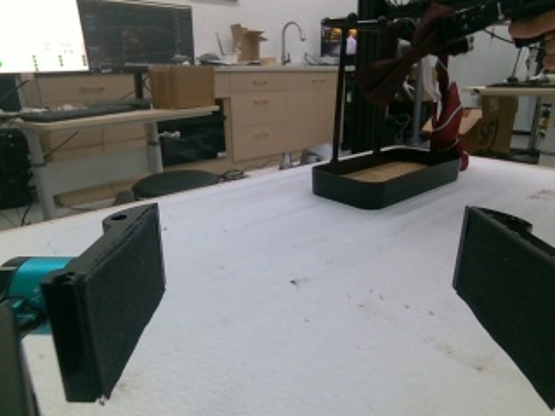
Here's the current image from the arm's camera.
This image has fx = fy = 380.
In this picture, how far from the camera is the spot at (498, 312)? 8.2 cm.
How far from the camera would you say the spot at (0, 144) is? 212.2 cm.
Find the real distance, not the image one, between the spot at (0, 144) and the spot at (302, 198). 236.1 cm.
Distance of the spot at (425, 210) relative to the spot at (375, 26)? 21.0 cm.
